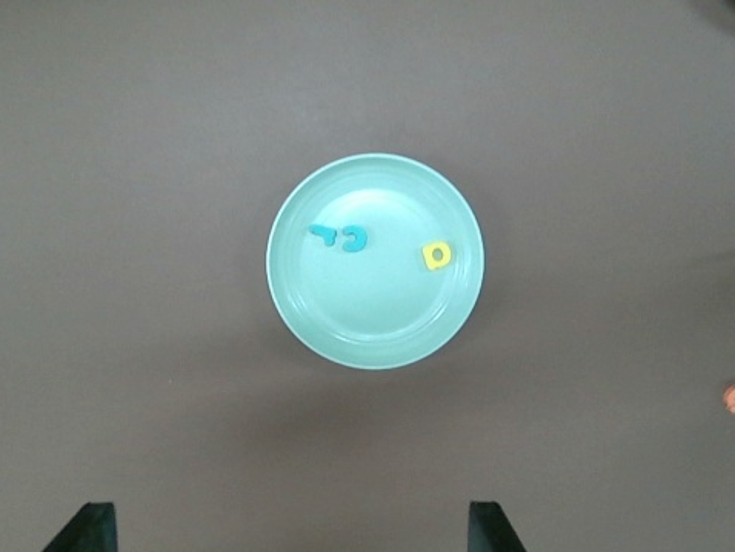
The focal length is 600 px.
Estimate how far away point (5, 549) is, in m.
0.607
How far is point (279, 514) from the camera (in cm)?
60.2
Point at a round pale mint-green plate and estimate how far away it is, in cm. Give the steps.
Position in the image: (369, 289)
Edge pixels: (266, 261), (483, 261)
Size in pixels = 483 − 266 = 217 px
True size ≈ 19.6 cm
Depth = focal length × true size ÷ size in pixels = 600 × 19.6 ÷ 217 = 54.2 cm
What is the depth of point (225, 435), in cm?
59.0
